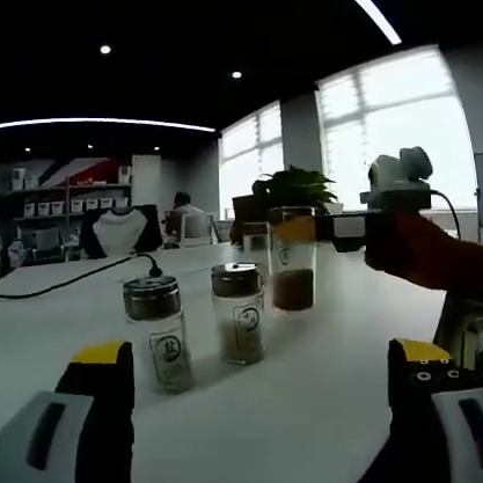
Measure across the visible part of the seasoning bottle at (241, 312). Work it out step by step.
Real span ≈ 4.0 cm
Edge pixels: (216, 313), (262, 312)
Span in the image = sqrt((262 - 216)^2 + (313 - 312)^2) = 46 px
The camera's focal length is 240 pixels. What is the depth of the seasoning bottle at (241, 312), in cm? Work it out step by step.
Distance from the camera = focal length * real span / span in the image = 240 * 4.0 / 46 = 20.9 cm
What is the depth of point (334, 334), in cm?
25.0
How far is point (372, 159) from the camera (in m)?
2.32
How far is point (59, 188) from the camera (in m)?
3.48
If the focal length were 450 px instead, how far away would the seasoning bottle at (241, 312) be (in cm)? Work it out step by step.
Distance from the camera = focal length * real span / span in the image = 450 * 4.0 / 46 = 39.1 cm
